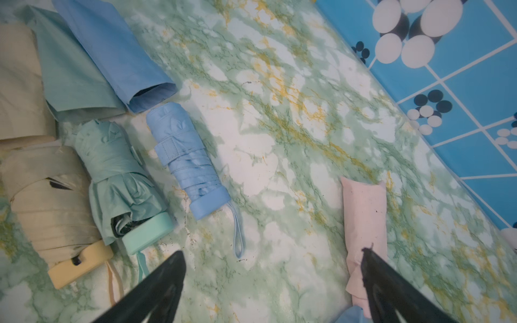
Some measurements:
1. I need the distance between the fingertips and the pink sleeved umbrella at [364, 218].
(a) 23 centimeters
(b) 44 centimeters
a
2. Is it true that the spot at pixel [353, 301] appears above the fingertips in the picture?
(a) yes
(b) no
b
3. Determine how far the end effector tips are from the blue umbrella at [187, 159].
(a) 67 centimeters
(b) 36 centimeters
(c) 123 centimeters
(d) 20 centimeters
d
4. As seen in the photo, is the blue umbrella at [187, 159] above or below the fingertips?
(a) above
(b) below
a
